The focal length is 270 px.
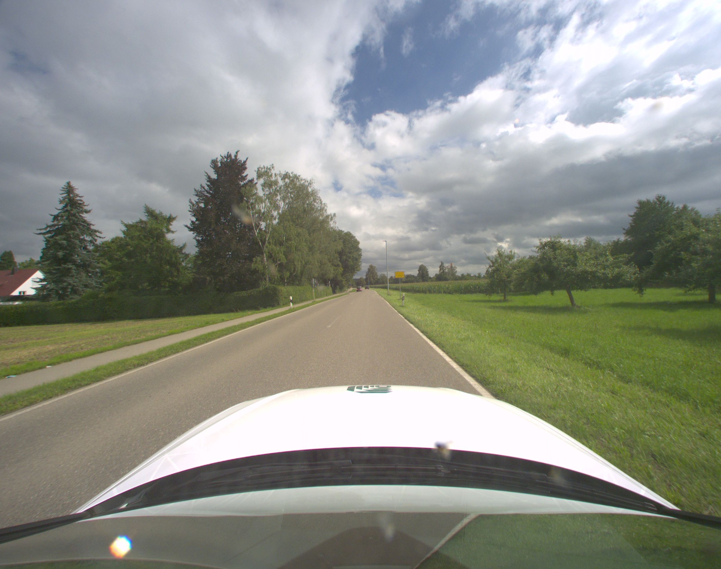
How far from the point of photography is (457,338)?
24.6 ft

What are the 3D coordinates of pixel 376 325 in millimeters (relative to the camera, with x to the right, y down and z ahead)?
(415, 1571, 10140)

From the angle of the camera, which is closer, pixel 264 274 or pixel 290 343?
pixel 290 343

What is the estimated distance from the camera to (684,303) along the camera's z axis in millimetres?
19265

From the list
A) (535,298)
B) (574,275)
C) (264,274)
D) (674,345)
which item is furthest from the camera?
(264,274)

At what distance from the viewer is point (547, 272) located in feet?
64.8

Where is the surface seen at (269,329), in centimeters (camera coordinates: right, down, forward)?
(-356, 170, 996)

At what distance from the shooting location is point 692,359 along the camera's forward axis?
5.04 metres

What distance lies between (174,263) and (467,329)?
4749 centimetres

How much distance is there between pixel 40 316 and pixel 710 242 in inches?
2417

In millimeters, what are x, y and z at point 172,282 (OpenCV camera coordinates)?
(-28671, -97, 39955)

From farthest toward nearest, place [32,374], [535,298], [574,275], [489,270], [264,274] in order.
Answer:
[264,274]
[535,298]
[489,270]
[574,275]
[32,374]

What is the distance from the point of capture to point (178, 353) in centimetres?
674

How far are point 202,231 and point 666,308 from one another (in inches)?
1699

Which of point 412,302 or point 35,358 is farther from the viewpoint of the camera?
point 412,302

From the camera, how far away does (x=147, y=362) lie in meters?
5.96

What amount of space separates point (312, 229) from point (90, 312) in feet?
108

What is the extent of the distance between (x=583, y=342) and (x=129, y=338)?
18.7m

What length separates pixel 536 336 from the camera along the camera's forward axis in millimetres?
7811

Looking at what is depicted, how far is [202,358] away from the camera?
6.06 m

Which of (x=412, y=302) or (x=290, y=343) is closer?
(x=290, y=343)

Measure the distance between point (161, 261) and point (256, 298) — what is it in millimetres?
20638

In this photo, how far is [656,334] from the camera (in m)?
8.19
